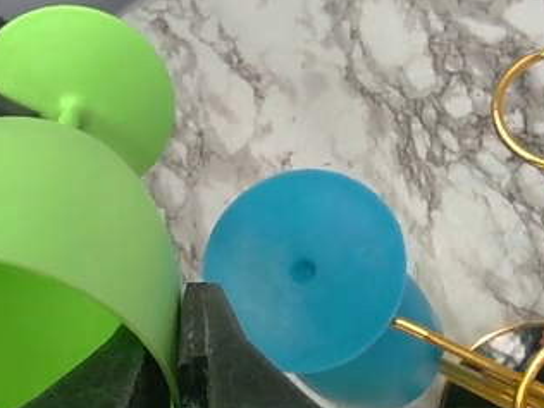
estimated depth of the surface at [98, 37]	23.5 cm.
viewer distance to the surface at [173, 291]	12.7 cm.
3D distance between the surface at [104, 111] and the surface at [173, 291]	13.4 cm.
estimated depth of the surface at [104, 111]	24.4 cm.
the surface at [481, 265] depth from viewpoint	52.7 cm.
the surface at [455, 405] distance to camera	48.1 cm.
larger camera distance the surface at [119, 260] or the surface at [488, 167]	The surface at [488, 167].
